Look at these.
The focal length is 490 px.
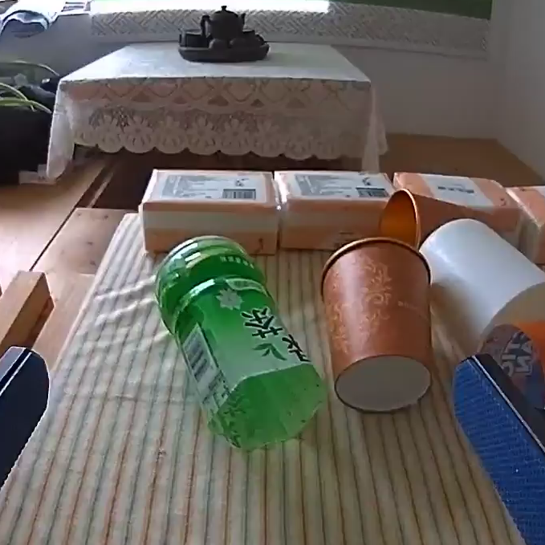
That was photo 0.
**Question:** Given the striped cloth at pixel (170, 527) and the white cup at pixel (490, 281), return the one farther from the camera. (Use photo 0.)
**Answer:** the white cup

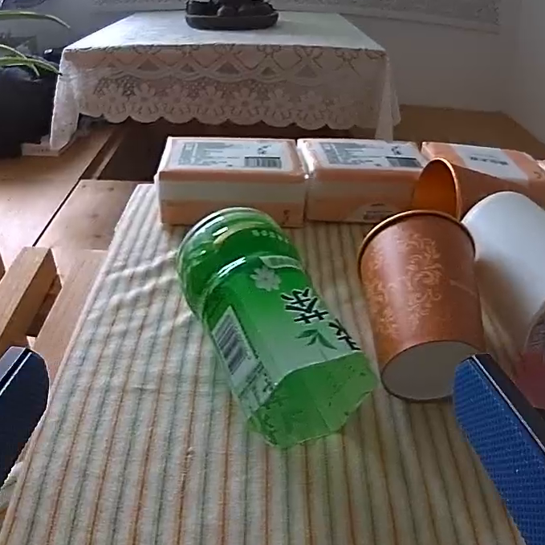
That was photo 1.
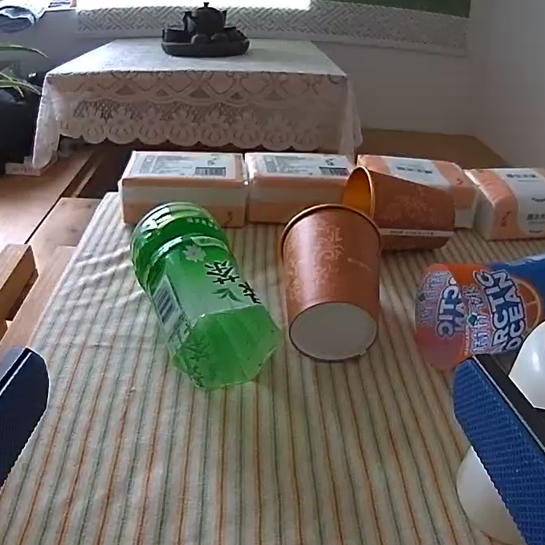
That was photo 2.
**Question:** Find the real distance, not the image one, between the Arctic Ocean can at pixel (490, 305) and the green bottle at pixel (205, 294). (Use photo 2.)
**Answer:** 0.164 m

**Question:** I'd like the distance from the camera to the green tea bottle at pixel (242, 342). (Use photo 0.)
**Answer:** 0.230 m

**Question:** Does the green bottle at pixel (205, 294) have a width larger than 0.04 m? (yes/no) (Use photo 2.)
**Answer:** yes

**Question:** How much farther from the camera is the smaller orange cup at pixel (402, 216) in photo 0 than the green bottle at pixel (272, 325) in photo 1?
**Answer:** 0.180 m

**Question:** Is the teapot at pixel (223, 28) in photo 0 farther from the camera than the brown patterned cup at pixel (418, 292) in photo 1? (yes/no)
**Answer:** yes

